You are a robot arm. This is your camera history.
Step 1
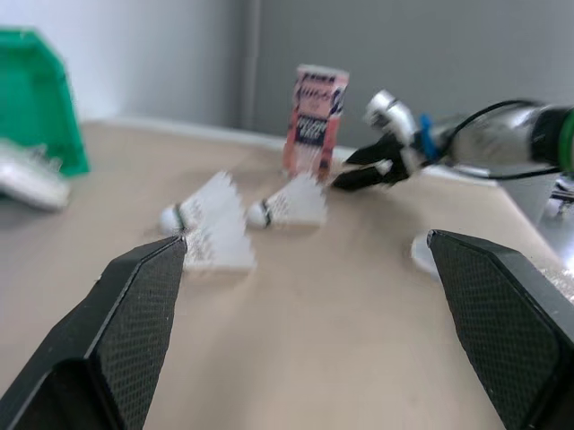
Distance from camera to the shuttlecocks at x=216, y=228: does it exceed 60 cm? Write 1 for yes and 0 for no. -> 0
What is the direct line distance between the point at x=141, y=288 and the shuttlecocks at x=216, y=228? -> 24.6 cm
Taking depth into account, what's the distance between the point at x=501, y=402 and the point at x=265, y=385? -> 15.5 cm
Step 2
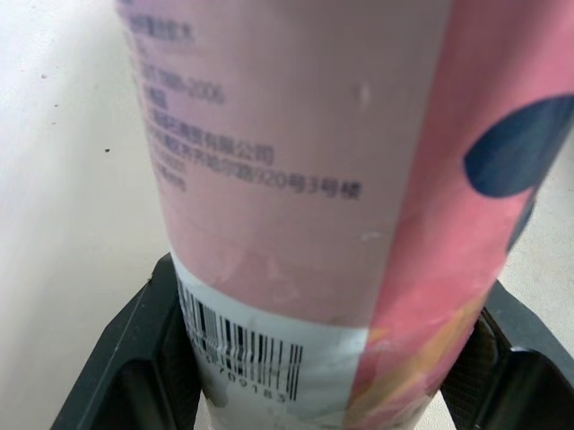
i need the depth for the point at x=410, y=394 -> 6.1 cm
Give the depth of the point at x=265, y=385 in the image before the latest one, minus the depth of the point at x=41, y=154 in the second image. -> 5.1 cm
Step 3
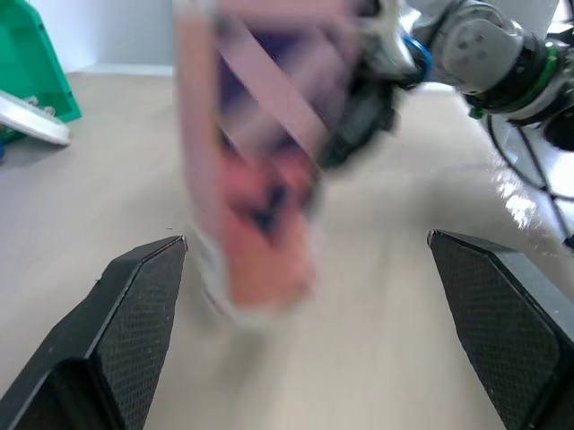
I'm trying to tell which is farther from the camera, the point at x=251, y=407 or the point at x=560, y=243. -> The point at x=560, y=243
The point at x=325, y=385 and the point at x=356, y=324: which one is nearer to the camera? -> The point at x=325, y=385
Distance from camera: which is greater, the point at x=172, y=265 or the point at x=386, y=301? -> The point at x=386, y=301
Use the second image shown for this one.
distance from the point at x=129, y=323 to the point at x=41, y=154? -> 12.5 cm
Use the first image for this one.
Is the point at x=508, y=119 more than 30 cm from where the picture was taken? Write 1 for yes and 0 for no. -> 1
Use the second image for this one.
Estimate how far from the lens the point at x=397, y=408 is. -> 6.1 cm
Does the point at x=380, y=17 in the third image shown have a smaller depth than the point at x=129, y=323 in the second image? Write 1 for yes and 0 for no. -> 0
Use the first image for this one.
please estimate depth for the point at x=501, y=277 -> 7.0 cm
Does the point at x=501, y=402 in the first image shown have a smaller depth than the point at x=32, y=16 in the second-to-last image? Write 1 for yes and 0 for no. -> 1
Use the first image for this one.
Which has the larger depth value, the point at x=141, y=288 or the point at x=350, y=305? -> The point at x=350, y=305
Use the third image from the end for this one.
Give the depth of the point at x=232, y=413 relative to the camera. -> 18.3 cm
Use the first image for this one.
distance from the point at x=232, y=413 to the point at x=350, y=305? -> 12.3 cm
